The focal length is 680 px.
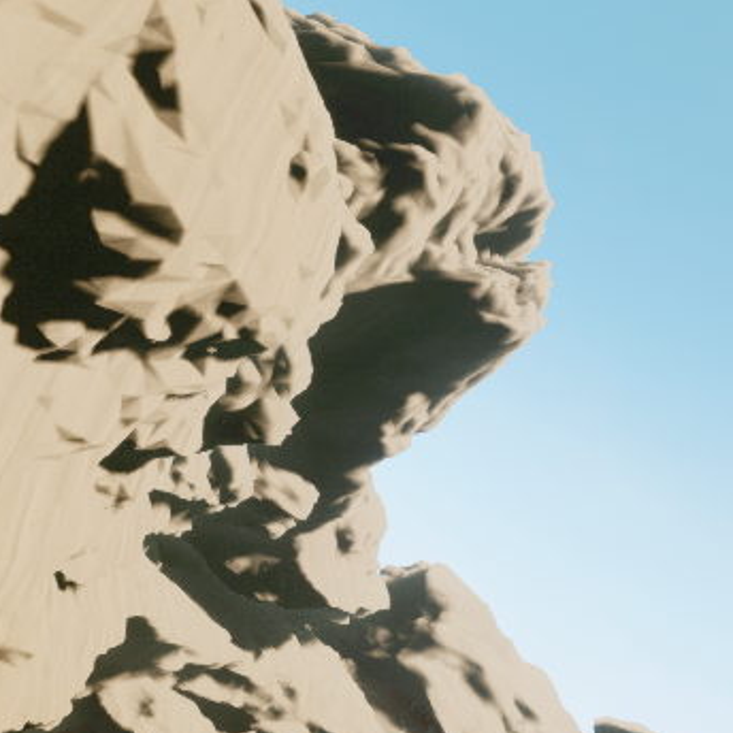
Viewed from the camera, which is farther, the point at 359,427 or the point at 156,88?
the point at 359,427

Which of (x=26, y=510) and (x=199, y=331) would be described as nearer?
(x=26, y=510)

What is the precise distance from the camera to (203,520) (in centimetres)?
5109

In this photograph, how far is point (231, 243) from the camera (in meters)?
15.6

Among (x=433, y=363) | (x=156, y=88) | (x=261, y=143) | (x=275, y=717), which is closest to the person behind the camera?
(x=156, y=88)

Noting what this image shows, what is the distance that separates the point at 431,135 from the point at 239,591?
34.7 meters

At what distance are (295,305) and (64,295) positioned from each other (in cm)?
685

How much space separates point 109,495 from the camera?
1827 centimetres

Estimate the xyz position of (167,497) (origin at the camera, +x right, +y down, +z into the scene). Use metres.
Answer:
(-10.05, 6.43, 34.71)

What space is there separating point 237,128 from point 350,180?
1684 centimetres

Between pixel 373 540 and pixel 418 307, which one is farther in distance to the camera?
pixel 373 540

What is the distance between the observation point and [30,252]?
1300 cm

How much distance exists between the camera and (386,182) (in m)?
34.7

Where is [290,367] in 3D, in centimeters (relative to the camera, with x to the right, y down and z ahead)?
(-317, -7, 2836)

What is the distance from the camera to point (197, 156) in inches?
600

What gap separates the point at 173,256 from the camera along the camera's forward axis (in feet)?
46.4

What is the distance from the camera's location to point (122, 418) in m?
15.8

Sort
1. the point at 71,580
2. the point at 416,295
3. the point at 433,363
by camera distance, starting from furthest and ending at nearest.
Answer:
the point at 433,363
the point at 416,295
the point at 71,580

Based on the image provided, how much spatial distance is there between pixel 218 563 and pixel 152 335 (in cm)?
3988

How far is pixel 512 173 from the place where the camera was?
44189 millimetres

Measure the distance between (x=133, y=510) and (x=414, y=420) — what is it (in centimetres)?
3044

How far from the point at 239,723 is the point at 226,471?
22.9 m

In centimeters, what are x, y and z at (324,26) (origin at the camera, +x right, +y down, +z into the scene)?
(-238, -1935, 3732)
